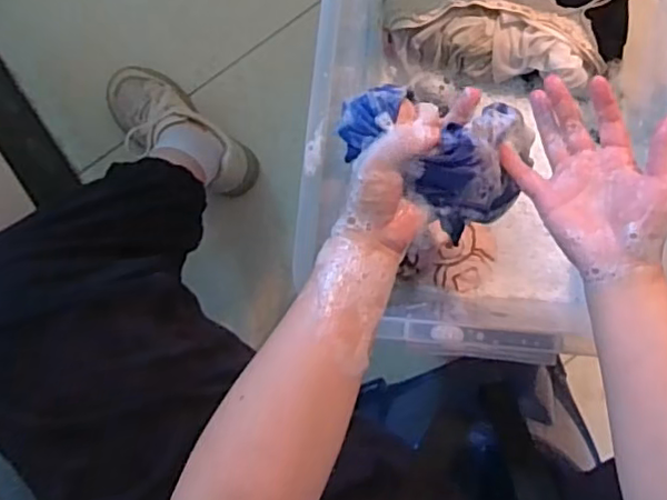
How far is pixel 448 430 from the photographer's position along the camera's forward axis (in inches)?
24.50

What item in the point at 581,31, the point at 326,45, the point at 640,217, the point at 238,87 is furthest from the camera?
the point at 238,87

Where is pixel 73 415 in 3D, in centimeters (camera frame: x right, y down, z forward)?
(-17.3, 10.9, 51.0)

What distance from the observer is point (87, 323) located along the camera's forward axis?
50.9 cm

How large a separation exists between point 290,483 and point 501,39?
50.3cm

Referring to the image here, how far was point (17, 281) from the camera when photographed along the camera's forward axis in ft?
1.697

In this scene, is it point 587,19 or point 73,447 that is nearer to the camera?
point 73,447

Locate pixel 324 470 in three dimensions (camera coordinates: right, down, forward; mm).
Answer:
(-2, 139, 452)

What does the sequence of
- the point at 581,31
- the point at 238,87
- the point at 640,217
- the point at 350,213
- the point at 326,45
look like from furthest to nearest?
the point at 238,87, the point at 581,31, the point at 326,45, the point at 350,213, the point at 640,217

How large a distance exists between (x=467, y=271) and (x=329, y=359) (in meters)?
0.326

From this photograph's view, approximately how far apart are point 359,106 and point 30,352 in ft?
0.907

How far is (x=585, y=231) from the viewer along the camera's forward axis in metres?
0.446

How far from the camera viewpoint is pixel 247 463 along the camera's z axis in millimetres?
421

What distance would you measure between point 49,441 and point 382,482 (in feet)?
0.790

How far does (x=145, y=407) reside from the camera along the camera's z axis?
53.7 cm

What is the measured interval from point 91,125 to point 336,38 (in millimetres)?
500

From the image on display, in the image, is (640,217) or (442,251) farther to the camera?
(442,251)

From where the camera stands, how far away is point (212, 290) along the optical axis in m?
0.936

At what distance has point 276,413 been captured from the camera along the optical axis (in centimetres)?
43.8

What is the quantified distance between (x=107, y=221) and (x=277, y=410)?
251 millimetres

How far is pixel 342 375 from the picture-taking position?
0.461 meters

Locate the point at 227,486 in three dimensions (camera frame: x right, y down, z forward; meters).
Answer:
(-0.056, 0.131, 0.411)
